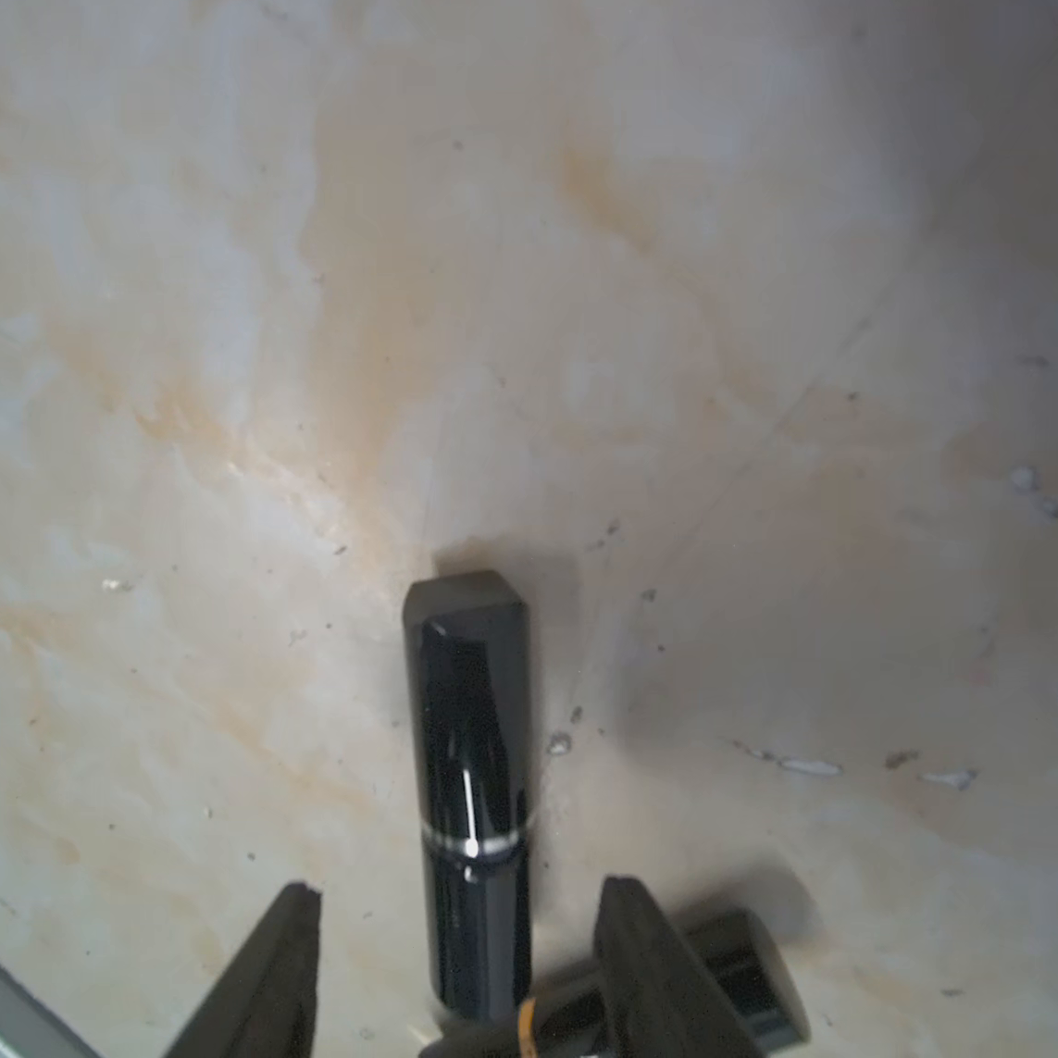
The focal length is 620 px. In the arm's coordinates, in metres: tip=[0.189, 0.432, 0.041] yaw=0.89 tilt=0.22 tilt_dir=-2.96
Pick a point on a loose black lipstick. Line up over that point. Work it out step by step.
Loose black lipstick: pixel (472, 785)
Going straight down, the gripper lands at: (468, 857)
Gap right in the image ~ 0.001 m
Gap up in the image ~ 0.013 m
Image right, in the arm's axes = (cos(yaw), sin(yaw)) = (cos(0.89), sin(0.89)) = (0.629, 0.777)
Image up, in the arm's axes = (-sin(yaw), cos(yaw)) = (-0.777, 0.629)
Move = gap right * image right + gap up * image up = 0.001 * (0.629, 0.777) + 0.013 * (-0.777, 0.629) = (-0.009, 0.009) m
New position = tip + move = (0.189, 0.432) + (-0.009, 0.009) = (0.180, 0.441) m
Distance to move = sqrt((-0.009)**2 + 0.009**2) = 0.013 m
Lined up before moving (within 0.02 m)? 0.013 < 0.02, so yes
